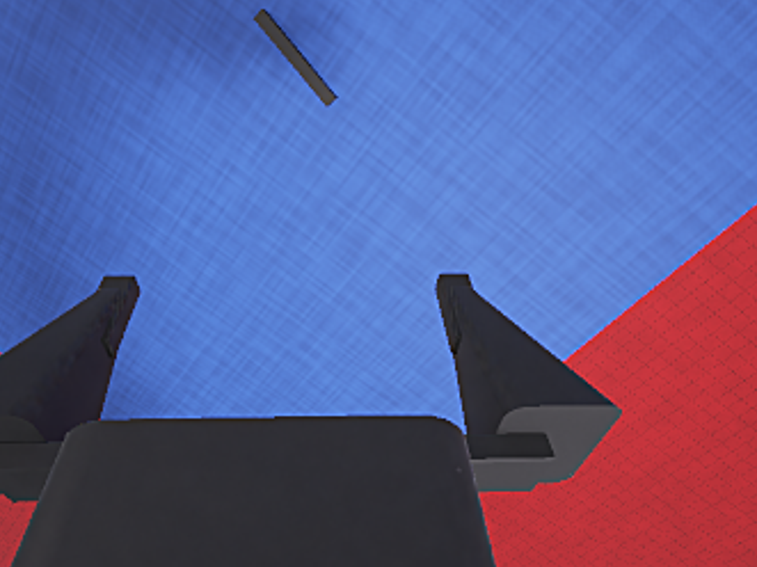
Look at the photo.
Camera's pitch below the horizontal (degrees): 64
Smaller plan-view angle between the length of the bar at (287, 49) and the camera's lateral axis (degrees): 51
